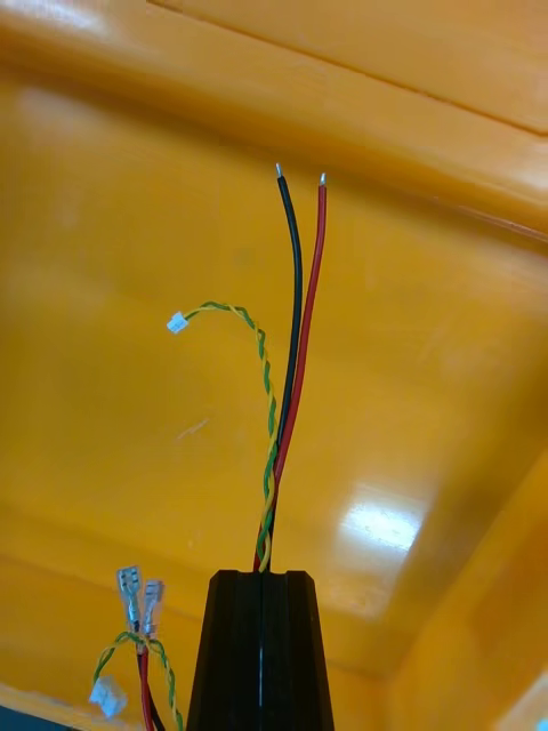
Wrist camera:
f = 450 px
[INFO] estimated depth of the spot at 131,487: 25 centimetres
[INFO] the spot at 131,487 / the spot at 270,87 distance: 21 centimetres
[INFO] depth of the spot at 270,87: 11 centimetres
